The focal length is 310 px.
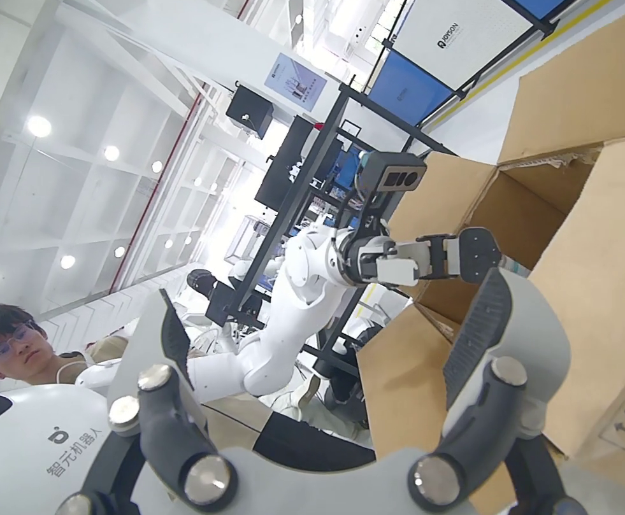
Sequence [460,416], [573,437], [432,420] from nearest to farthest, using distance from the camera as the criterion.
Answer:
[460,416] → [573,437] → [432,420]

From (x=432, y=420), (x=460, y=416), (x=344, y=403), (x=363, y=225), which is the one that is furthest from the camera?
(x=344, y=403)

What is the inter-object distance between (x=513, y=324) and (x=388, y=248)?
25.0 cm

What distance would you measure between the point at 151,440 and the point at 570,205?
19.83 inches

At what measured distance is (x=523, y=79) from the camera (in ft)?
1.232

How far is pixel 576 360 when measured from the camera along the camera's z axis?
0.182 m

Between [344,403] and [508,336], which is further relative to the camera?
[344,403]

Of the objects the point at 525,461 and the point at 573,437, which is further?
the point at 573,437

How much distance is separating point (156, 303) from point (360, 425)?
6.622ft

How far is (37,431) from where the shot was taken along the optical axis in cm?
34.1

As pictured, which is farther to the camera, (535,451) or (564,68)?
(564,68)

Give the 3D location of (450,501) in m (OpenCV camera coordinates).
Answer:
(0.025, 0.044, 0.052)

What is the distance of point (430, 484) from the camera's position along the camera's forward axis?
5.4 centimetres

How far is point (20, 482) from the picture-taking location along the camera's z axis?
291mm

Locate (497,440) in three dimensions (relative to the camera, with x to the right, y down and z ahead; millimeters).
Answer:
(37, 37, 58)

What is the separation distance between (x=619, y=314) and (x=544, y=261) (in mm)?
85

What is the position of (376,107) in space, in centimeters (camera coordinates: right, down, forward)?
(20.4, -47.1, 96.1)

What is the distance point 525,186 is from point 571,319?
10.86 inches

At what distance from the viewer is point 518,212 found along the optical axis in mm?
411

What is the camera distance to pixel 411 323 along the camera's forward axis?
0.416 meters

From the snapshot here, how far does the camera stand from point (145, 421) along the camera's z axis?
7.3 centimetres

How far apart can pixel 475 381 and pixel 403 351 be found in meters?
0.337

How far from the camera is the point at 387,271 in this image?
0.298 metres
